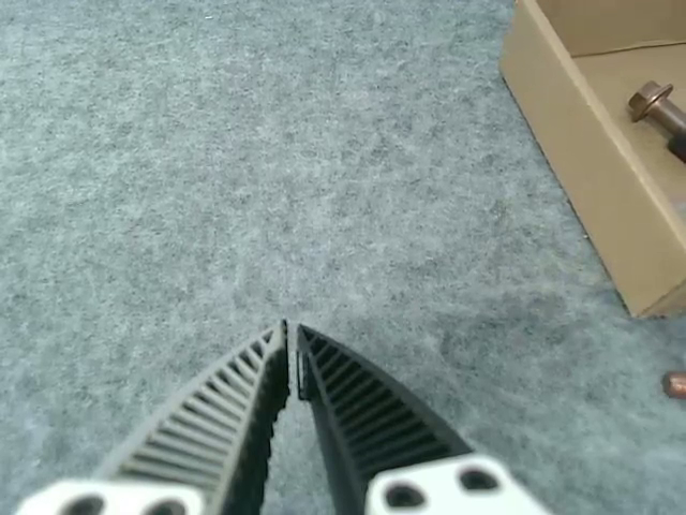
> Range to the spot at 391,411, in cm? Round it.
approx. 10cm
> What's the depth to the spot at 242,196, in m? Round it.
approx. 0.23m
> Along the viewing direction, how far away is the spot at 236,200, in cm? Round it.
approx. 22cm
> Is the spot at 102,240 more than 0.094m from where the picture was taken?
yes
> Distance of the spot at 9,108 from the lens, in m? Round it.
approx. 0.26m
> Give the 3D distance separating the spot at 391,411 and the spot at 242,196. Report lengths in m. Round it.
approx. 0.15m
